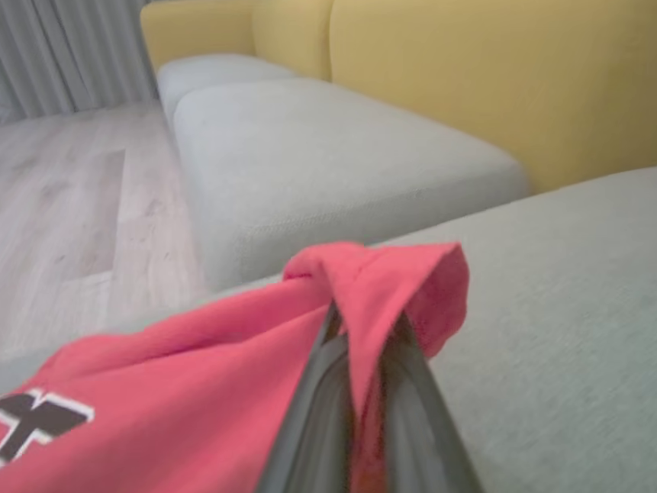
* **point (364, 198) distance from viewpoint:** 560 mm
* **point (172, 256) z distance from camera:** 1109 mm
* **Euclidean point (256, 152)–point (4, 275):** 912 mm
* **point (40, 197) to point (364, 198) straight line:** 1554 mm
